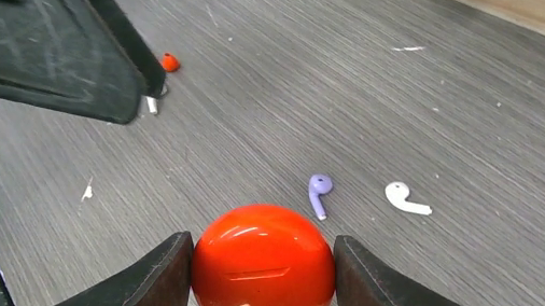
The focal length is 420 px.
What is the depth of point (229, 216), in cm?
13.9
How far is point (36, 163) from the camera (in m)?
0.396
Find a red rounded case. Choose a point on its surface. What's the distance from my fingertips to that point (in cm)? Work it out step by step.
Where the fingertips would meet: pixel (262, 244), depth ≈ 14.9 cm
Red rounded case: pixel (264, 273), depth ≈ 13.1 cm
Ahead = object depth - fingertip depth = 13.1 - 14.9 = -1.8 cm
Right of the fingertips ≈ 0.1 cm
Down from the fingertips ≈ 0.7 cm
Distance = √(ahead² + right² + down²) = √((-1.8)² + 0.1² + 0.7²) = 1.9 cm
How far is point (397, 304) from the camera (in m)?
0.084
